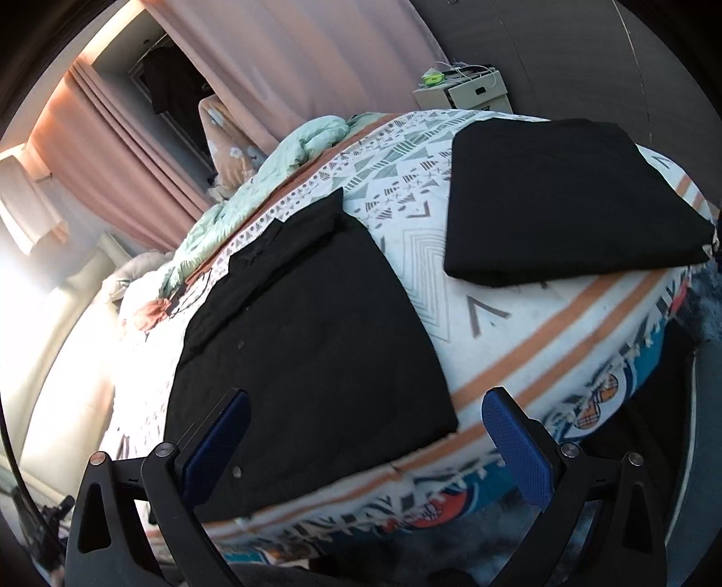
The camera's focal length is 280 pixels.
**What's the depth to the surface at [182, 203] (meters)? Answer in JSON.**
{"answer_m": 1.402}

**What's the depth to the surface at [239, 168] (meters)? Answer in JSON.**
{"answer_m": 1.332}

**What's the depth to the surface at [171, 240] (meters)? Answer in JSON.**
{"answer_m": 1.535}

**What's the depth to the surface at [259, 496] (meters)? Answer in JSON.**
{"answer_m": 0.210}

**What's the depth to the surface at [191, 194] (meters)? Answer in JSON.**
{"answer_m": 1.389}

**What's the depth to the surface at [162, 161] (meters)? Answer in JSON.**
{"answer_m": 1.180}

